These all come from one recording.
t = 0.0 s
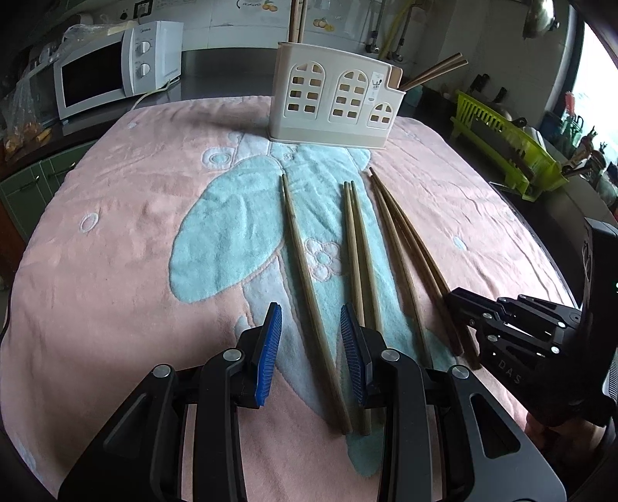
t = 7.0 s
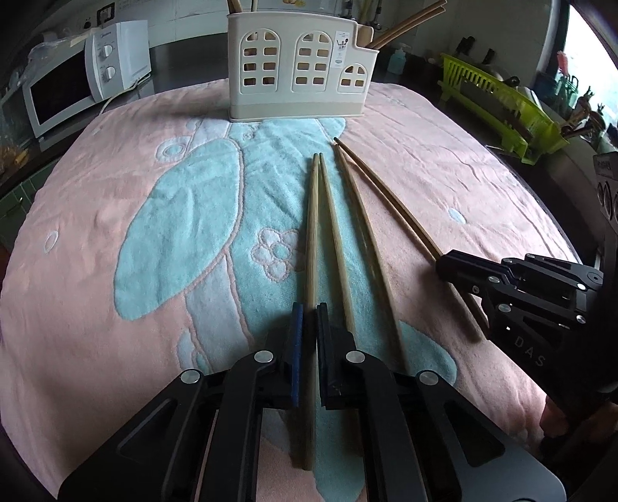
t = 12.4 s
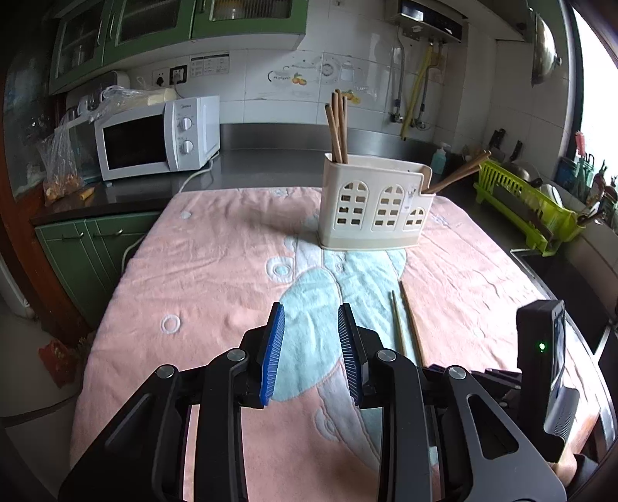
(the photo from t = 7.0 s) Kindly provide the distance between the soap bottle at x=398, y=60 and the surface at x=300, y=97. About 88.6 cm.
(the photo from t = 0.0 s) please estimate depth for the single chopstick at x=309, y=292 About 16.5 cm.
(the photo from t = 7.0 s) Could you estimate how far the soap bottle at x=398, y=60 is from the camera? About 73.8 cm.
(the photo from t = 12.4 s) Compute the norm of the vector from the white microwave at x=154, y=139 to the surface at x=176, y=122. About 9.8 cm.
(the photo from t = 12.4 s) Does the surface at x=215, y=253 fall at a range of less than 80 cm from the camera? Yes.
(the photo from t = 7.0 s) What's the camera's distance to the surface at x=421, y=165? About 24.4 cm.
